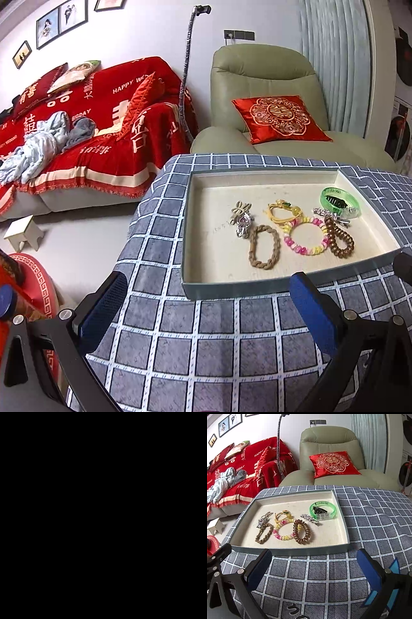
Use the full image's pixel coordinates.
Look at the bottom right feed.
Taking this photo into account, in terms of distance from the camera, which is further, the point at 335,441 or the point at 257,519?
the point at 335,441

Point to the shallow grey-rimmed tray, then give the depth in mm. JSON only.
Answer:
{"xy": [290, 553], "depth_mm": 186}

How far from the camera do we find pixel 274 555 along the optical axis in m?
0.196

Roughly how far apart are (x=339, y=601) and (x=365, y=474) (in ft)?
3.096

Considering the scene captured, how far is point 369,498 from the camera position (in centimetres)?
32.1

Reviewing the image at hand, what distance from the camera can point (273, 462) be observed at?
796 millimetres

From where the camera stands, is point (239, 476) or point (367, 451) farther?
point (239, 476)

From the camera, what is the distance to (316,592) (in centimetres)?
13.6

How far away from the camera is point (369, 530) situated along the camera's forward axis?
22.0 centimetres

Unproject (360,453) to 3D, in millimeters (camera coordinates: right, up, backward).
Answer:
(626, 793, -949)

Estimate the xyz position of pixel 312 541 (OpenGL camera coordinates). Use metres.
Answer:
(0.007, -0.055, -0.218)

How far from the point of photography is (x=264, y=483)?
0.817m

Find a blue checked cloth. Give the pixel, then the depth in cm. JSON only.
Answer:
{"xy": [373, 524], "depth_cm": 23.3}

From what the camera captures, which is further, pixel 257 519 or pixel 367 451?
pixel 367 451

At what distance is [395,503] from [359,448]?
41.62 inches

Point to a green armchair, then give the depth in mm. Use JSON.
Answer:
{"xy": [329, 440], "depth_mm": 923}

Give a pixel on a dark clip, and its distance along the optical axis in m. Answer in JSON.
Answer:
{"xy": [319, 509], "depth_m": 0.269}

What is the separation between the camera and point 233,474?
1.145 metres

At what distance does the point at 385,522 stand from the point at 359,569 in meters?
0.163

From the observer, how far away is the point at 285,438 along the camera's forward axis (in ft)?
3.977

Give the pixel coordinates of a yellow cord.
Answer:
(283, 516)

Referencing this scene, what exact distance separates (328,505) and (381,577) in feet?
0.865
